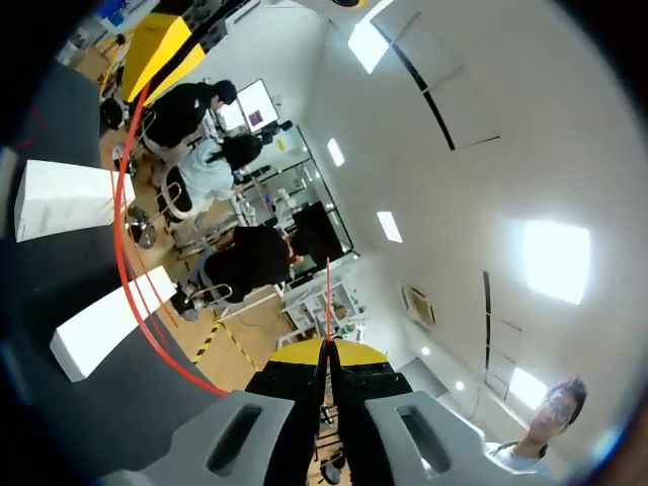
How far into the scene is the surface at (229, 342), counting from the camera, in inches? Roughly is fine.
71 in.

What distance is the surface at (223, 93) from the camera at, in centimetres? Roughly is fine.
113 cm.

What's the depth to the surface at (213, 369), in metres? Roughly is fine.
1.34 m.

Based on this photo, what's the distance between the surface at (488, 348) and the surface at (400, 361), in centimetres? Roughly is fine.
373 cm.

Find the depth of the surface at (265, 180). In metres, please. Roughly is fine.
5.37 m.

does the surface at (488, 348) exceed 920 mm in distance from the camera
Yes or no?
Yes.

